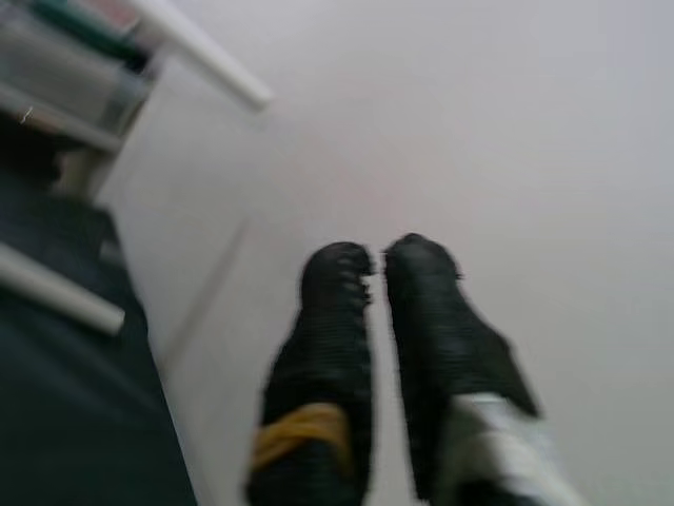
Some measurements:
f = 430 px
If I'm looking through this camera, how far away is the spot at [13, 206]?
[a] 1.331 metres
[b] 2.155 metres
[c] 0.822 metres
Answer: [c] 0.822 metres
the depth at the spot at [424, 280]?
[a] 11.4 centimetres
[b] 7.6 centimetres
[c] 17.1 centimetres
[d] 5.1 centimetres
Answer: [b] 7.6 centimetres
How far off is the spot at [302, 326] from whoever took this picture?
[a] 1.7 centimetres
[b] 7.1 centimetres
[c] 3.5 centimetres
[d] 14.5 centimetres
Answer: [b] 7.1 centimetres
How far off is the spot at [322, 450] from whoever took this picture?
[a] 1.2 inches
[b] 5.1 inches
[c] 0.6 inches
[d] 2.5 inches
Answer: [d] 2.5 inches
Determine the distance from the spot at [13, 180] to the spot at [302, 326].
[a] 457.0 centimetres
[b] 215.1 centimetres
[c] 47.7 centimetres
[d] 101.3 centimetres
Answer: [d] 101.3 centimetres
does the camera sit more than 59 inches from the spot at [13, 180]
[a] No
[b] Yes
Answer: [a] No
